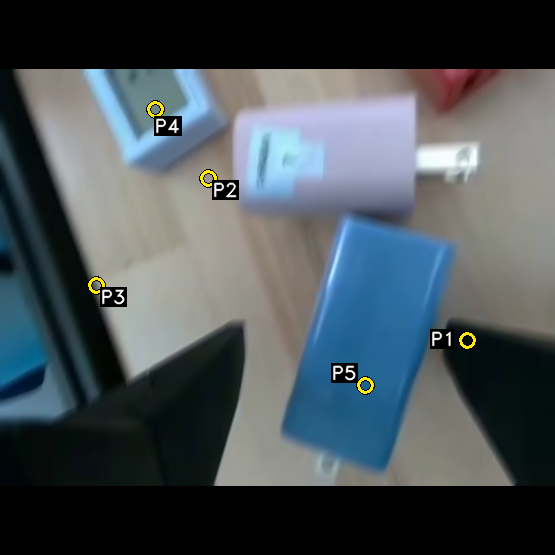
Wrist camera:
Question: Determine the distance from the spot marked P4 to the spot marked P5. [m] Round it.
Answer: 0.11

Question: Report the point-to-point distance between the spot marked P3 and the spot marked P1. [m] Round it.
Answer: 0.14

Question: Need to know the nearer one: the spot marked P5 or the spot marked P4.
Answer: spot marked P5

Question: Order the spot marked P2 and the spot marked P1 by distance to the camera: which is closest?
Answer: spot marked P1

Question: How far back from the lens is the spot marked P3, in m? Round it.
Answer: 0.16

